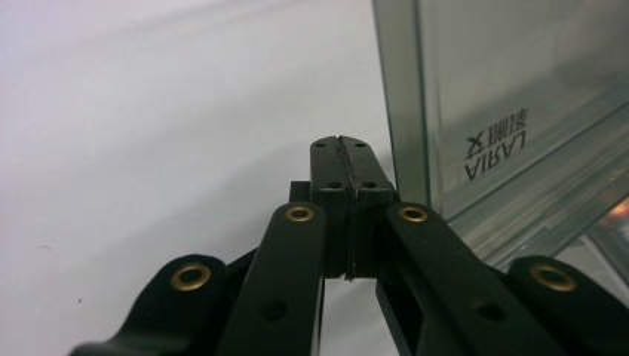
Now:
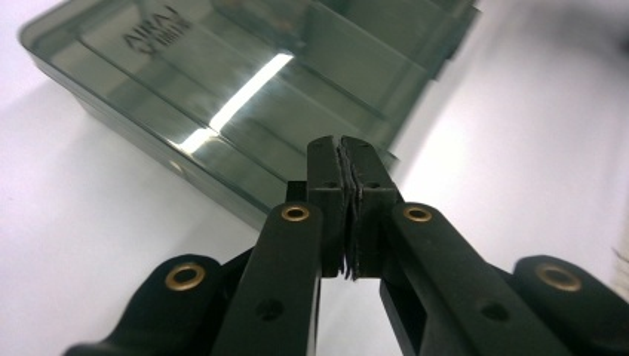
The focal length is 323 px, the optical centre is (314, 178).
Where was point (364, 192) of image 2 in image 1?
on the gripper
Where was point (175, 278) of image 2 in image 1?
on the gripper
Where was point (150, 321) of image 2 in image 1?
on the gripper
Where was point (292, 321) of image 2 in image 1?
on the gripper
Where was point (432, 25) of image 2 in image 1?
out of view
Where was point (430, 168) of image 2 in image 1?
out of view
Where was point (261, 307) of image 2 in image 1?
on the gripper
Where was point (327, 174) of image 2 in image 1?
on the gripper
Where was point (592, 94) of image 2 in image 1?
out of view
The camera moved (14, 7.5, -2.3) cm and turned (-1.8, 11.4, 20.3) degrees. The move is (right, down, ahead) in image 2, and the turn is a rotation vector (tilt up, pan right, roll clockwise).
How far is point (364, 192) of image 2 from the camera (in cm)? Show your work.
In image 1: it moves with the camera, so can't triangulate
Depth ≈ 8.3 cm
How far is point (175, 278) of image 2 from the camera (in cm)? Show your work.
In image 1: it moves with the camera, so can't triangulate
Depth ≈ 6.1 cm
